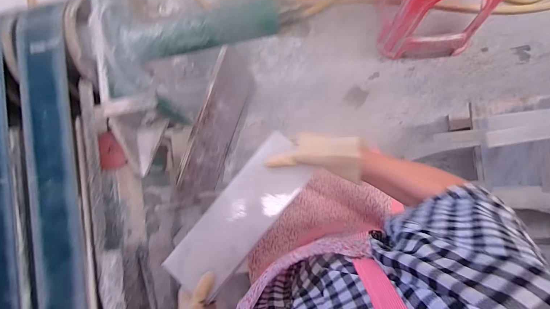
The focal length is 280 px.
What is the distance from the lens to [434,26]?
4.269 feet

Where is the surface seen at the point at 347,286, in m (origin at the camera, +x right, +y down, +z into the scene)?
(0.066, 0.120, 0.253)

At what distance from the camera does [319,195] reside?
0.705 m

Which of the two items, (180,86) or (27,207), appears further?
(180,86)

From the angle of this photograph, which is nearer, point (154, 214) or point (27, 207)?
point (27, 207)

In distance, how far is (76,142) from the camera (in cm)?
64.2

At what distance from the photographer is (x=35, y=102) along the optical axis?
66.8 centimetres

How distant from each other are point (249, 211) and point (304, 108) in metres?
0.975

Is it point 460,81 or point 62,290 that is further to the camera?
point 460,81

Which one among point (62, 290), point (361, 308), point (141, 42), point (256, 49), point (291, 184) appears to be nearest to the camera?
point (361, 308)

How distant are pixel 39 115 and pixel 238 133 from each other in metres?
0.830

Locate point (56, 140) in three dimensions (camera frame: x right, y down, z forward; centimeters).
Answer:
(-48.9, -3.1, 63.6)

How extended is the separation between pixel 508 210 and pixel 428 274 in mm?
172

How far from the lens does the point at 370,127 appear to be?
1314 millimetres

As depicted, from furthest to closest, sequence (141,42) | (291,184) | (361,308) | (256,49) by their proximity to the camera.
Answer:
1. (256,49)
2. (141,42)
3. (291,184)
4. (361,308)

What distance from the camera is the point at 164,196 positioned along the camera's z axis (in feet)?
2.824

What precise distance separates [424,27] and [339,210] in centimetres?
109.0

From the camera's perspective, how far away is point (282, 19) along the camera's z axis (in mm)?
740

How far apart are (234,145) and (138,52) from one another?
70.2 centimetres

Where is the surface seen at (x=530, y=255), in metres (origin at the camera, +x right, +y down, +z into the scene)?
(0.182, 0.072, 0.199)

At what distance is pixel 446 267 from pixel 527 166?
2.930ft

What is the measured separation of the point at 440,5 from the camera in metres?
1.266

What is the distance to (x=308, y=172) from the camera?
48.0 centimetres
